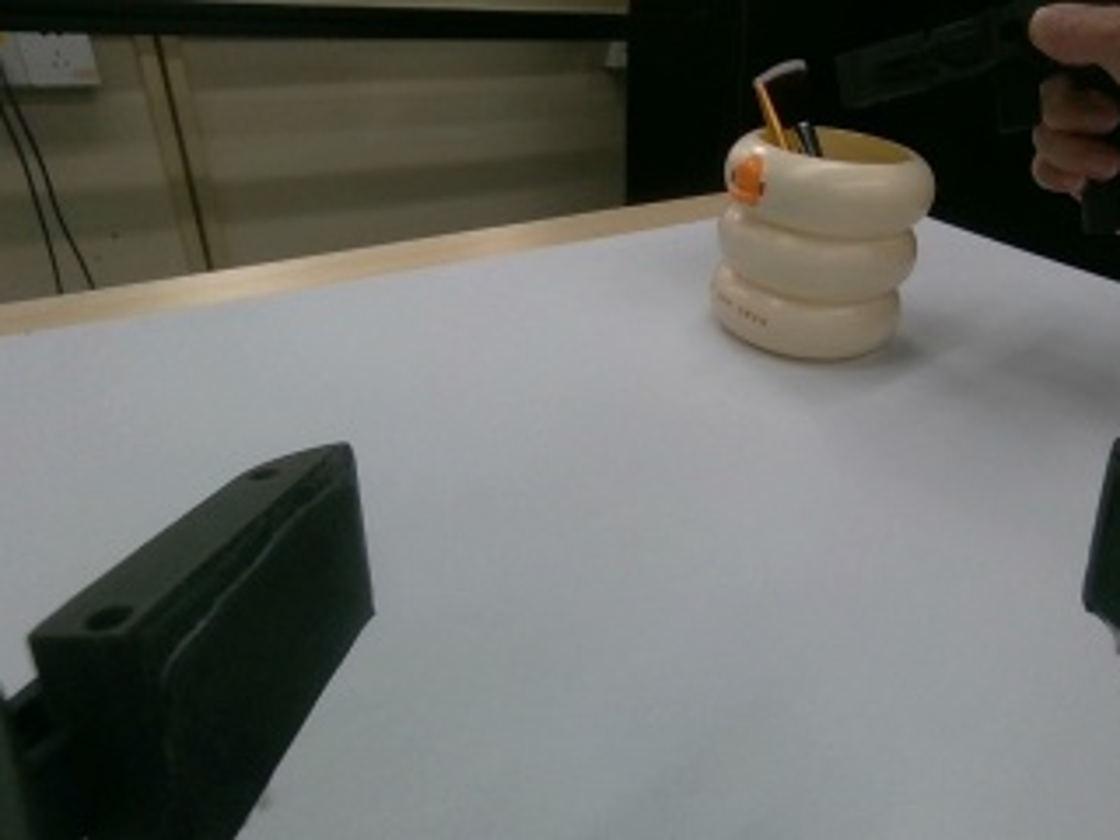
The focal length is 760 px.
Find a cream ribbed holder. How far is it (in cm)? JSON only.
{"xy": [824, 215], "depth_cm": 34.2}
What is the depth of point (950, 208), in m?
1.07
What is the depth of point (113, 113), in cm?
119.9
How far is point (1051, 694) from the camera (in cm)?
21.9
